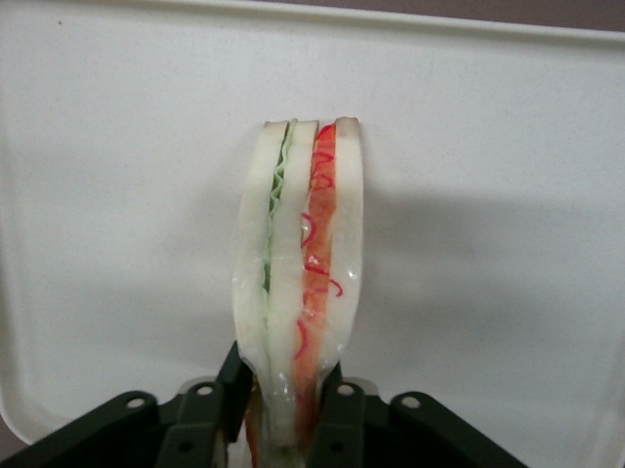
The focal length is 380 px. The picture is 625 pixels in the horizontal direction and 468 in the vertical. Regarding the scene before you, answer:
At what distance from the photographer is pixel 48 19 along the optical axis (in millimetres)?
180

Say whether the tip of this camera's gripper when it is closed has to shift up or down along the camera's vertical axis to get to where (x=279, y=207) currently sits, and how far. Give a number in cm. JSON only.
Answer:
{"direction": "up", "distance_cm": 6.5}

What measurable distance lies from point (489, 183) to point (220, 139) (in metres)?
0.137

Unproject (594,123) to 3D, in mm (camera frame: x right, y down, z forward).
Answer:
(132, -55, 178)

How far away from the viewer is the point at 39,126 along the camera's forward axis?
0.640ft

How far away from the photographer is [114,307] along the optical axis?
223 mm

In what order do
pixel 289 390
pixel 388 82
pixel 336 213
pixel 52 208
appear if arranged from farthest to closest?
1. pixel 52 208
2. pixel 388 82
3. pixel 336 213
4. pixel 289 390

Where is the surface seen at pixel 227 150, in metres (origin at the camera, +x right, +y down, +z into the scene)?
(-0.045, -0.045, 0.193)

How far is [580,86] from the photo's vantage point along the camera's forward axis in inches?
6.86

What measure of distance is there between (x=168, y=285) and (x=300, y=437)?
12.6 cm

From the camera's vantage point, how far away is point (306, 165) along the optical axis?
0.163 metres

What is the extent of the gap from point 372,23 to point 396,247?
0.108 meters

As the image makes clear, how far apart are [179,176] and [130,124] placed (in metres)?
0.035

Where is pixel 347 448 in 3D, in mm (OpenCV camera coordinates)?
(7, 47, 85)

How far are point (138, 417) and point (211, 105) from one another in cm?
14.3

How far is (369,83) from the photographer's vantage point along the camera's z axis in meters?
0.180

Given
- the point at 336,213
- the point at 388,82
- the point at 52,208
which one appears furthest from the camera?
the point at 52,208

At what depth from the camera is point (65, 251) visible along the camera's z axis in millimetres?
214

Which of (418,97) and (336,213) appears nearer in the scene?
(336,213)

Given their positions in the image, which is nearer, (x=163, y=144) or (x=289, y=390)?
(x=289, y=390)

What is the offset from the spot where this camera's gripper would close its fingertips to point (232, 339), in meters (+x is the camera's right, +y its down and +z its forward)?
(-0.036, 0.007, 0.059)

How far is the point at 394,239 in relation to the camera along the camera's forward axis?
200 millimetres

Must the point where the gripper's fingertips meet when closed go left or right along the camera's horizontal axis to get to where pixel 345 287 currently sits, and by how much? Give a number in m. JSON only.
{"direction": "right", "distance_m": 0.023}

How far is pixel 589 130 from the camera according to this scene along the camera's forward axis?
0.179 meters

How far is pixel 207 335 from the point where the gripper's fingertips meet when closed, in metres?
0.080

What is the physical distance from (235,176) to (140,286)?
87 mm

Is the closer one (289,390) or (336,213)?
(289,390)
